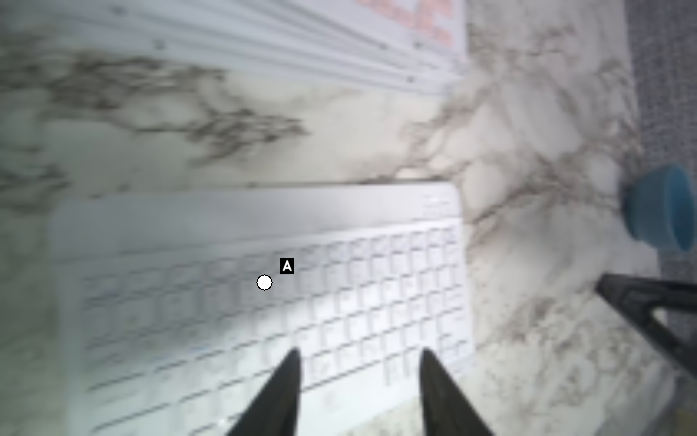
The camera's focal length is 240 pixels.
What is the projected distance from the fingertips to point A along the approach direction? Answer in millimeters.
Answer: 49 mm
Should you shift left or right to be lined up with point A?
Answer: left
